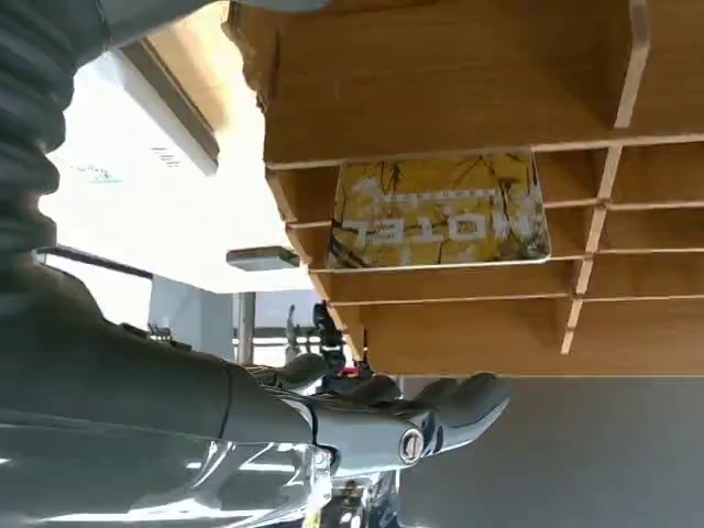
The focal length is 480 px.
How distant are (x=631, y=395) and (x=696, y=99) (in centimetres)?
27.6

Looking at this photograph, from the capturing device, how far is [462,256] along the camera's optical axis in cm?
11.1

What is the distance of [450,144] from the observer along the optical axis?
129 millimetres

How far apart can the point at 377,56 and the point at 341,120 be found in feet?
0.076

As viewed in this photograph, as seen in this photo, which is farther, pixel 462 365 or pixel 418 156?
pixel 462 365

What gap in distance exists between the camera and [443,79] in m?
0.135

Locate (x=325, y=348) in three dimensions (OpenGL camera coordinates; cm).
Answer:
(-13.5, -43.3, -245.8)

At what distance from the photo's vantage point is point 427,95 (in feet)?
0.443

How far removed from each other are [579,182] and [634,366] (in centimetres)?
12.0

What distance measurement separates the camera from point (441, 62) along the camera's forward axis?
0.450ft

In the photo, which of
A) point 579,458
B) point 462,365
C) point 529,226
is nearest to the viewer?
point 529,226

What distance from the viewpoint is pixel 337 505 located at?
2274 millimetres

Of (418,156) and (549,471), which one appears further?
(549,471)

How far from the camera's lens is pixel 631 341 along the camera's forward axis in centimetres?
21.8

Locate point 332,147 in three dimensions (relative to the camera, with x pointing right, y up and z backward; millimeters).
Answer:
(-5, 33, -137)

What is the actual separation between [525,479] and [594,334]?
15.0 centimetres

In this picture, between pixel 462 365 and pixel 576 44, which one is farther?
pixel 462 365

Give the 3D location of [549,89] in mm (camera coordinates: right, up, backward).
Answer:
(54, 48, -127)

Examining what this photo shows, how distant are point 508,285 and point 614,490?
0.711 feet

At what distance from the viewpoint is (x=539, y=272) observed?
0.187 metres

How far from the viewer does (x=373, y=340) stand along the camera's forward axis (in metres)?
0.245

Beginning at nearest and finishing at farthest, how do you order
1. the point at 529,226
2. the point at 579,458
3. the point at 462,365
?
1. the point at 529,226
2. the point at 462,365
3. the point at 579,458

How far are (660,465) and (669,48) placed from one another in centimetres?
29.4
